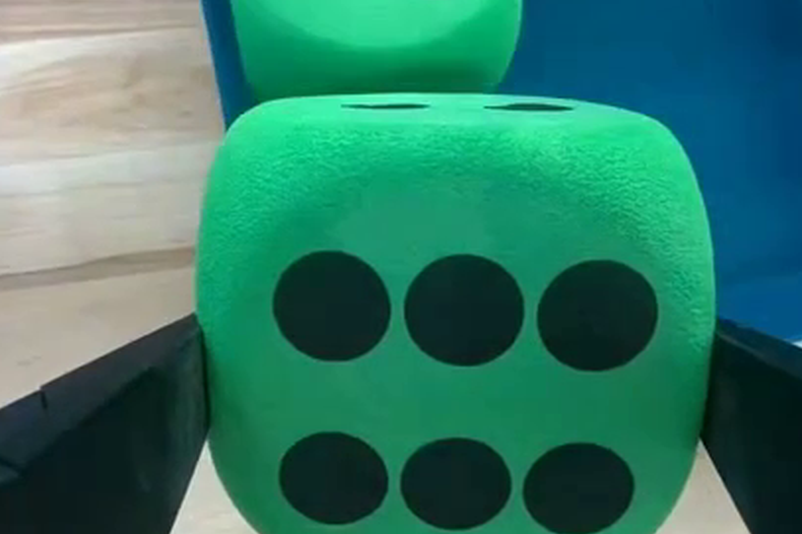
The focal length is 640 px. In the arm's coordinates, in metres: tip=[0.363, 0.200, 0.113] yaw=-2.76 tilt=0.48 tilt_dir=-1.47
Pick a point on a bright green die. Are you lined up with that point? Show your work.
Bright green die: at (460, 395)
Going straight down, the gripper lands at: (452, 333)
Gap right in the picture ≈ -0.002 m
Gap up in the picture ≈ -0.008 m
Picture right, in the arm's axes = (cos(yaw), sin(yaw)) = (cos(-2.76), sin(-2.76)) = (-0.928, -0.372)
Picture up, in the arm's axes = (-sin(yaw), cos(yaw)) = (0.372, -0.928)
Move = gap right × picture right + gap up × picture up = -0.002 × (-0.928, -0.372) + (-0.008) × (0.372, -0.928) = (-0.001, 0.008) m
Goal = tip + move = (0.363, 0.200) + (-0.001, 0.008) = (0.362, 0.208) m
Length of the move = √((-0.001)² + 0.008²) = 0.008 m
Lined up (within 0.02 m)? 0.008 < 0.02, so yes
